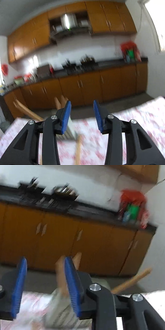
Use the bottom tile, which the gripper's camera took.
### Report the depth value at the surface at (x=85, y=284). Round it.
Looks like 0.09 m.

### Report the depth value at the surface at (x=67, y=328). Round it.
Looks like 0.35 m.

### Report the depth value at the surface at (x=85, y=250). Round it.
Looks like 1.63 m.

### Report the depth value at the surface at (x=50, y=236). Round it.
Looks like 1.43 m.

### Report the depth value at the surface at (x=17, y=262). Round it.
Looks like 1.44 m.

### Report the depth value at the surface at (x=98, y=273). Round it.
Looks like 1.85 m.

